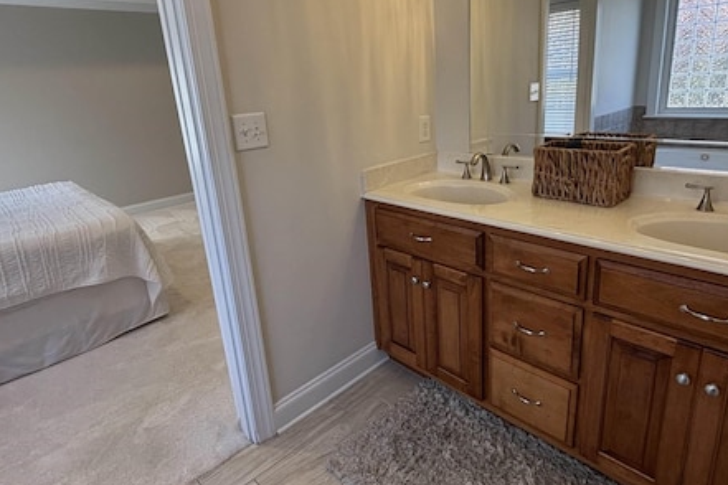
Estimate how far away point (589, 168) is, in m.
1.53
